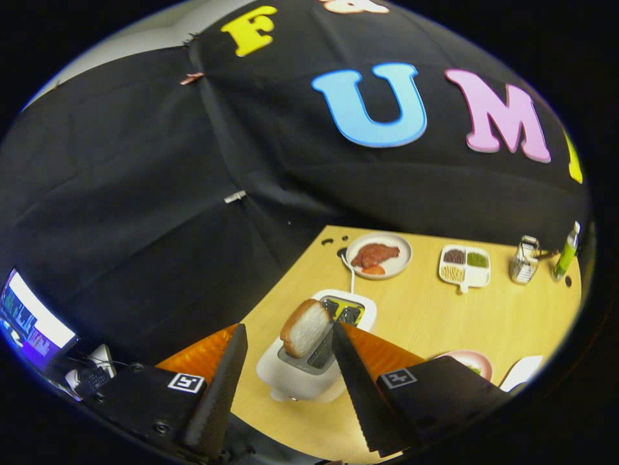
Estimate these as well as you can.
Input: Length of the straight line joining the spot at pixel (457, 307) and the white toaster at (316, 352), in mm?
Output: 376 mm.
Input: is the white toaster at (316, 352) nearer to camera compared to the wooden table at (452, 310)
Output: Yes.
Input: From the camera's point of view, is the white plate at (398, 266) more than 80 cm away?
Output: No.
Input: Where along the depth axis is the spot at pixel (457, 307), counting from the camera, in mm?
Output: 388 mm.
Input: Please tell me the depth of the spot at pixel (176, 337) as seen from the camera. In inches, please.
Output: 24.9 in.
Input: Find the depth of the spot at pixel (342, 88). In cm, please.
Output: 48.6 cm.
